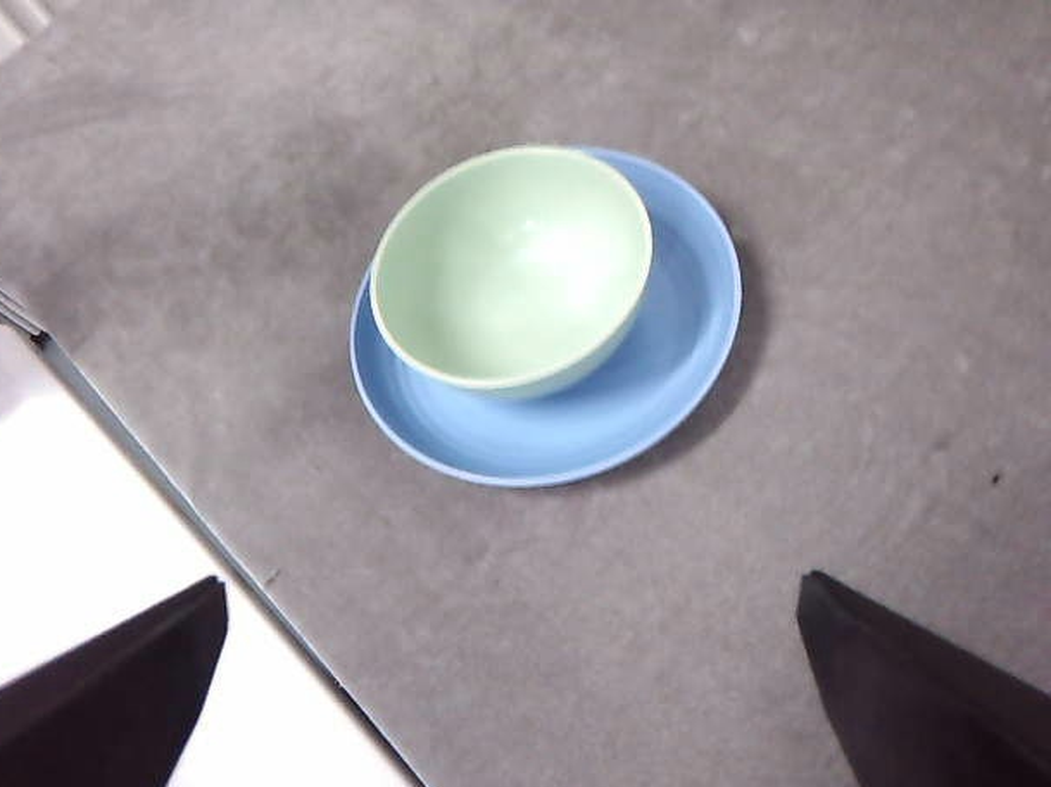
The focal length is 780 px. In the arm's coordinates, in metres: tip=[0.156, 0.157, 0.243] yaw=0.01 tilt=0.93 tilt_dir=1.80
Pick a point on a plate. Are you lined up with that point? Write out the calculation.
Plate: at (689, 328)
Where the gripper would land if it went straight down: (667, 759)
Error right in the picture ~ 0.030 m
Error up in the picture ~ 0.191 m
Picture right, in the arm's axes = (cos(yaw), sin(yaw)) = (cos(0.01), sin(0.01)) = (1.000, 0.010)
Picture up, in the arm's axes = (-sin(yaw), cos(yaw)) = (-0.010, 1.000)
Move = error right * picture right + error up * picture up = 0.030 * (1.000, 0.010) + 0.191 * (-0.010, 1.000) = (0.028, 0.191) m
Goal = tip + move = (0.156, 0.157) + (0.028, 0.191) = (0.184, 0.348) m
Distance to move = sqrt(0.028**2 + 0.191**2) = 0.193 m
Lined up (within 0.02 m)? 0.193 >= 0.02, so no
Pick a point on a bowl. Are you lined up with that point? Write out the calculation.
Bowl: at (515, 263)
Where the gripper would land if it went straight down: (667, 759)
Error right in the picture ~ -0.055 m
Error up in the picture ~ 0.241 m
Picture right, in the arm's axes = (cos(yaw), sin(yaw)) = (cos(0.01), sin(0.01)) = (1.000, 0.010)
Picture up, in the arm's axes = (-sin(yaw), cos(yaw)) = (-0.010, 1.000)
Move = error right * picture right + error up * picture up = -0.055 * (1.000, 0.010) + 0.241 * (-0.010, 1.000) = (-0.057, 0.240) m
Goal = tip + move = (0.156, 0.157) + (-0.057, 0.240) = (0.099, 0.397) m
Distance to move = sqrt((-0.057)**2 + 0.240**2) = 0.247 m
Lined up (within 0.02 m)? 0.247 >= 0.02, so no
